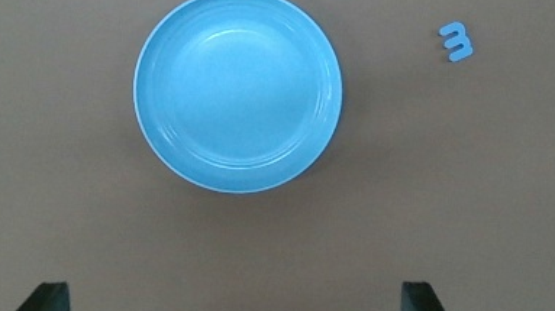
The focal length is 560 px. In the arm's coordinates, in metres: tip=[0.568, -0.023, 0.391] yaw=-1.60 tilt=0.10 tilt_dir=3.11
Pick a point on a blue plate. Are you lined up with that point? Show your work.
Blue plate: pixel (236, 84)
Spot straight below the gripper: (261, 72)
Gap right in the picture ≈ -0.025 m
Gap up in the picture ≈ -0.012 m
Picture right, in the arm's axes = (cos(yaw), sin(yaw)) = (cos(-1.60), sin(-1.60)) = (-0.029, -1.000)
Picture up, in the arm's axes = (-sin(yaw), cos(yaw)) = (1.000, -0.029)
Move = gap right × picture right + gap up × picture up = -0.025 × (-0.029, -1.000) + (-0.012) × (1.000, -0.029) = (-0.011, 0.025) m
Target = tip + move = (0.568, -0.023) + (-0.011, 0.025) = (0.557, 0.002) m
Distance to move = √((-0.011)² + 0.025²) = 0.027 m
Lined up (within 0.02 m)? 0.027 ≥ 0.02, so no
